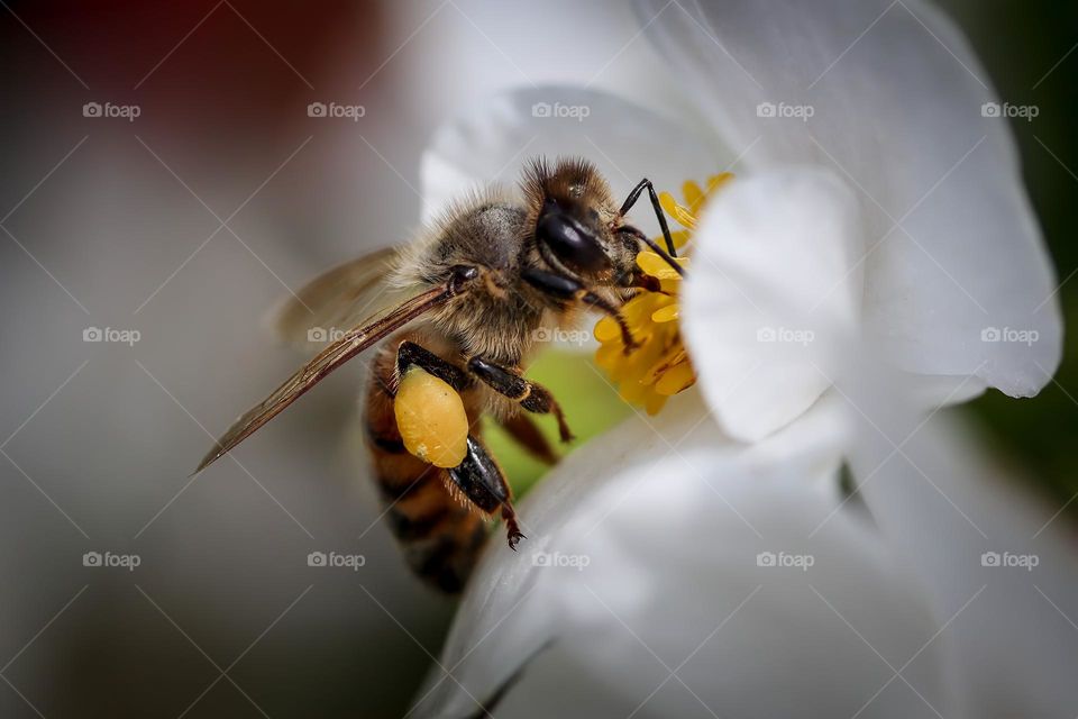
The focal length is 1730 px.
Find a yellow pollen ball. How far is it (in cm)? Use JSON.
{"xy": [431, 418], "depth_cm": 4.8}
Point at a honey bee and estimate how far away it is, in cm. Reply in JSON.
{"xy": [468, 344], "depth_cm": 5.0}
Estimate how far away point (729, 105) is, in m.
0.050
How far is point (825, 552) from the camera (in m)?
0.047
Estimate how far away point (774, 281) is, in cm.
4.4
